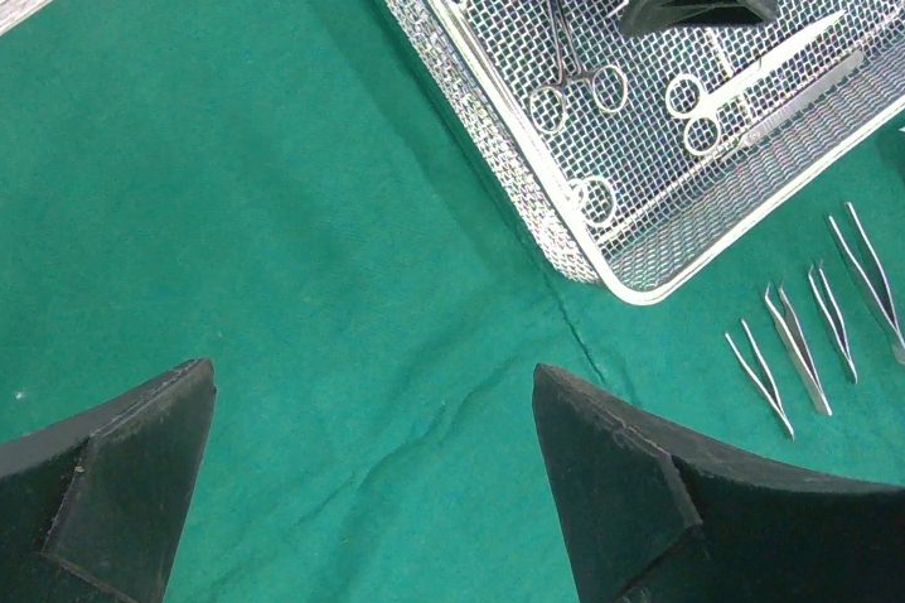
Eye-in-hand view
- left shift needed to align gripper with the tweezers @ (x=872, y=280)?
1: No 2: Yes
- 1
